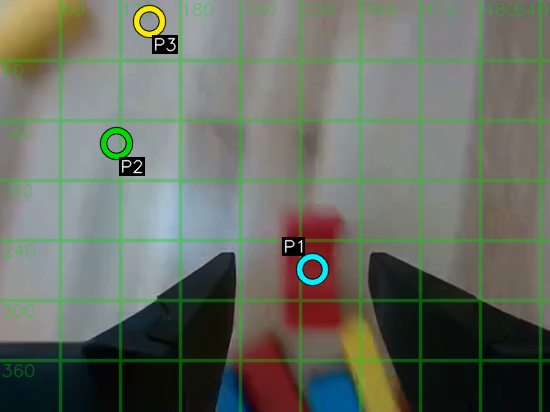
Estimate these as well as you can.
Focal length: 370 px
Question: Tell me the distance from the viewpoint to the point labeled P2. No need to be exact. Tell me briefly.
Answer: Approximately 23 cm.

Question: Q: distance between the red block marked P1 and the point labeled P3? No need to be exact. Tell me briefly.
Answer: About 19 cm, straight-line.

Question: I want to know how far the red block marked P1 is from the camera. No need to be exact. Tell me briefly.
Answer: 20 cm or so.

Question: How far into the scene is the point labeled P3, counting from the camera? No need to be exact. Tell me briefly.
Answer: Its depth is about 24 cm.

